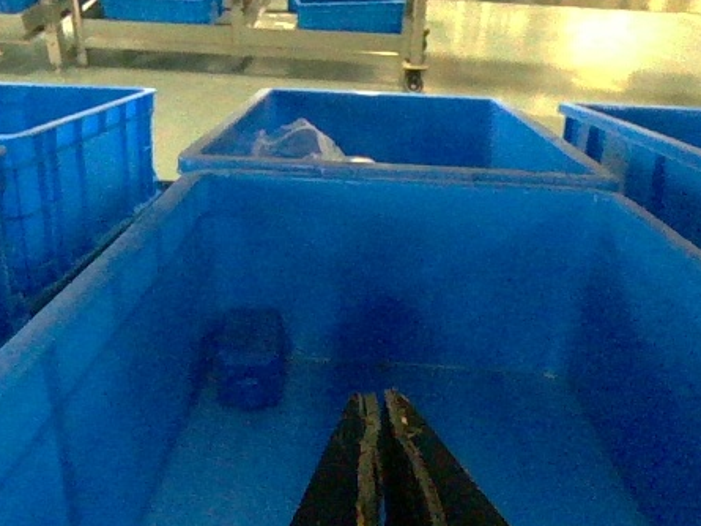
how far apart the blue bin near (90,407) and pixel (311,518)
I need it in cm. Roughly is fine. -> About 23 centimetres, straight-line.
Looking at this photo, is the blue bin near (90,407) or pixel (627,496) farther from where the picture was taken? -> It's pixel (627,496).
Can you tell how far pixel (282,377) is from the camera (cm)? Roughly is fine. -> I'd say 48 centimetres.
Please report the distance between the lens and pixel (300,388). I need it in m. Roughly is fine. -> Estimated at 0.49 metres.
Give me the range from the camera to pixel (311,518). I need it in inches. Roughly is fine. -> Estimated at 3 inches.
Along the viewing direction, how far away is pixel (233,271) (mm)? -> Around 506 millimetres.
